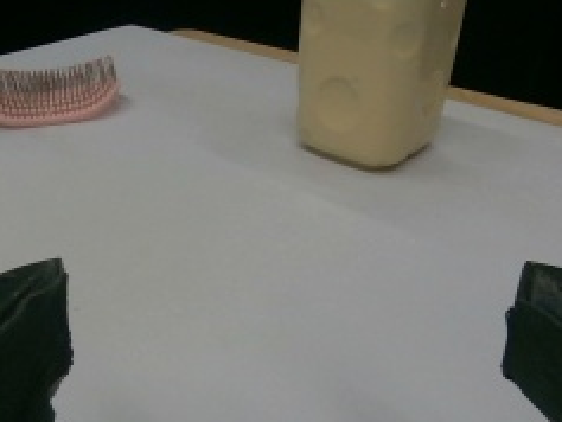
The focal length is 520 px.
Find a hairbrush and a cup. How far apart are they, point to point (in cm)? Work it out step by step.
Hairbrush: pixel (22, 98), depth: about 42.0 cm
Cup: pixel (380, 17), depth: about 28.2 cm
Gap across the image: about 25.3 cm
Depth gap = 42.0 - 28.2 = 13.8 cm
Total distance = sqrt(gap across the image^2 + depth gap^2) = sqrt(25.3^2 + 13.8^2) = 28.8 cm
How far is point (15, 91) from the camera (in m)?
0.423
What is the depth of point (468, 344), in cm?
21.3
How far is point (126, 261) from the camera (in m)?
0.264
